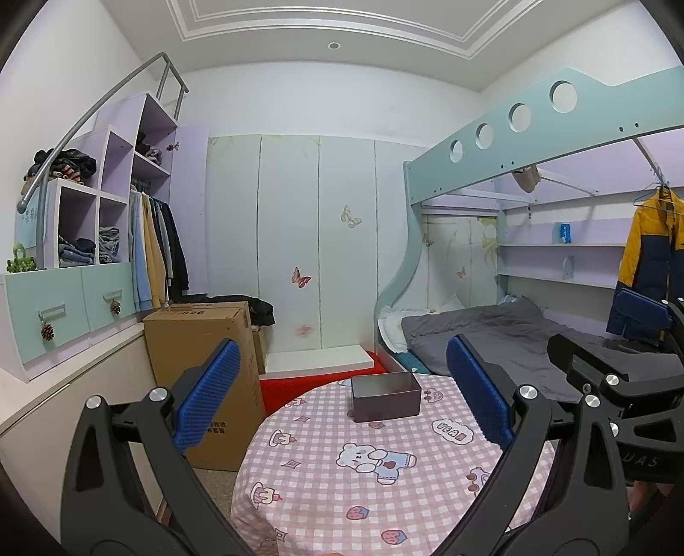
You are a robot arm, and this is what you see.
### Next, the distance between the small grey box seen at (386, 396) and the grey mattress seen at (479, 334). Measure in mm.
about 1163 millimetres

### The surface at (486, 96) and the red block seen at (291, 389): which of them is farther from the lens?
the surface at (486, 96)

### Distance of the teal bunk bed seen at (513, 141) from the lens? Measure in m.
about 0.79 metres

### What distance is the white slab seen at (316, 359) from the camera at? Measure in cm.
about 154 centimetres

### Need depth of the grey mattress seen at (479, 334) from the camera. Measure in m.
about 1.38 metres

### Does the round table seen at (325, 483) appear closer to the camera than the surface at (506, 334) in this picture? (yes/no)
yes

